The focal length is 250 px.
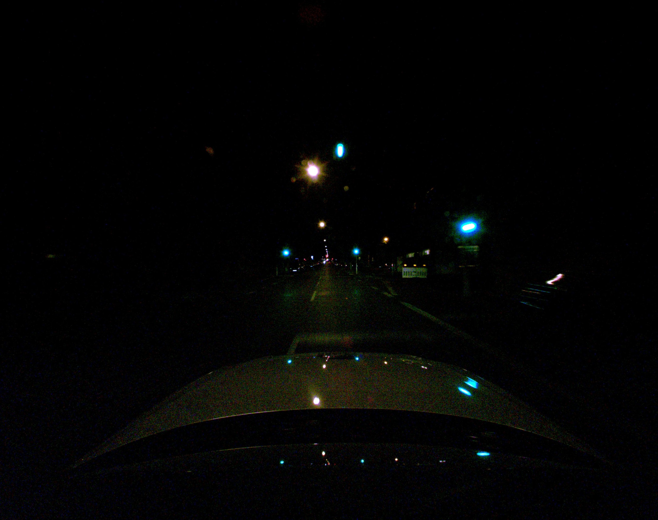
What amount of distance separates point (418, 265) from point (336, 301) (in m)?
20.1

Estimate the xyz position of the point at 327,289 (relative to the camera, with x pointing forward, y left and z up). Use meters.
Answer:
(13.63, 0.35, -1.71)

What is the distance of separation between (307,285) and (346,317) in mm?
9981

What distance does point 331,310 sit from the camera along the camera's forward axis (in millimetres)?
7799

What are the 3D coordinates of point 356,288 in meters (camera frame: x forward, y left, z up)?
(14.32, -1.35, -1.70)

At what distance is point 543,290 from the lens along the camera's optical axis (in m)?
3.13

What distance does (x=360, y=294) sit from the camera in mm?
11683

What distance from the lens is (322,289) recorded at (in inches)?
554

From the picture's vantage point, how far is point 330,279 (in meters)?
21.8

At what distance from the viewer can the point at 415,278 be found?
2089cm

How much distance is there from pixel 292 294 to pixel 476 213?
8671 mm

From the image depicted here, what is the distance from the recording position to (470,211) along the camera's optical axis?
9.25 metres

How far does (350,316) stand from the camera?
694 cm

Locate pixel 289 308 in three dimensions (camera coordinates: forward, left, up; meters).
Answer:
(8.30, 1.50, -1.66)

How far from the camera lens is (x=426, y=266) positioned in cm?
2510
